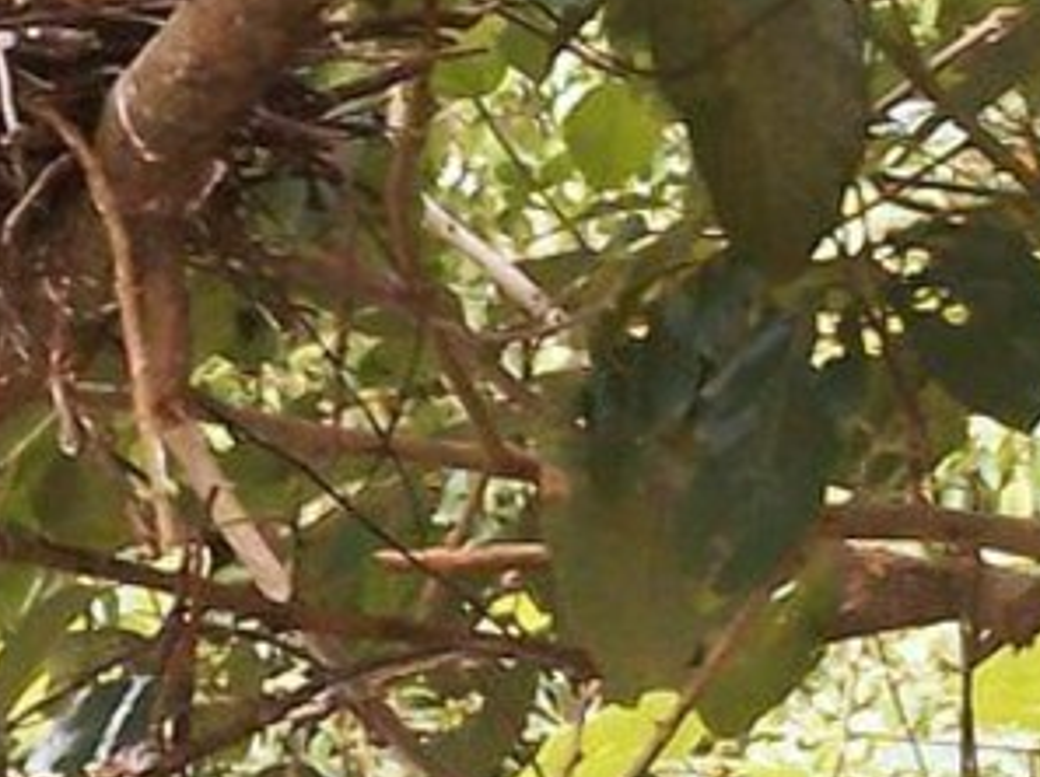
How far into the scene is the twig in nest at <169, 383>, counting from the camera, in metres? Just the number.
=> 2.464
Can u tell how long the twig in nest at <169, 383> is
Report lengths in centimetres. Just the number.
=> 24.0
